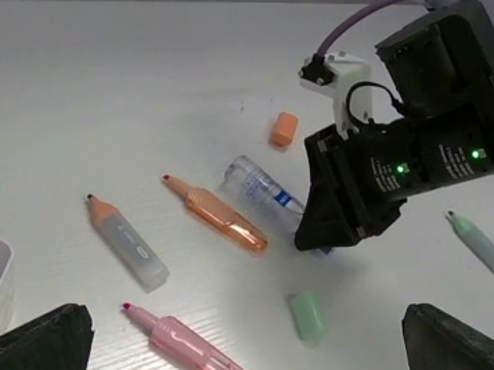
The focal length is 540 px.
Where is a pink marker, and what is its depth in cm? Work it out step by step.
Pixel: (177, 342)
Opposite edges: (174, 360), (195, 332)
Apparent size = √((195 − 174)² + (360 − 332)²) = 35 px
Real size ≈ 2.7 cm
Depth = focal length × real size ÷ apparent size = 540 × 2.7 ÷ 35 = 41.7 cm
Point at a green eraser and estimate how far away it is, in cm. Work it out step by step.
Pixel: (307, 312)
Opposite edges: (302, 292), (316, 344)
Apparent size = √((316 − 302)² + (344 − 292)²) = 54 px
Real size ≈ 4.8 cm
Depth = focal length × real size ÷ apparent size = 540 × 4.8 ÷ 54 = 48.0 cm
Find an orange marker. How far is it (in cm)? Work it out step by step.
Pixel: (202, 204)
Opposite edges: (165, 175), (265, 249)
Apparent size = √((265 − 165)² + (249 − 175)²) = 124 px
Real size ≈ 11.9 cm
Depth = focal length × real size ÷ apparent size = 540 × 11.9 ÷ 124 = 51.8 cm
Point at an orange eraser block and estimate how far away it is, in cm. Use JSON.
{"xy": [285, 122], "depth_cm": 60.1}
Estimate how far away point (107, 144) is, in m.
0.52
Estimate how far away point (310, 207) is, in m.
0.48
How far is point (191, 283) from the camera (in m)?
0.47
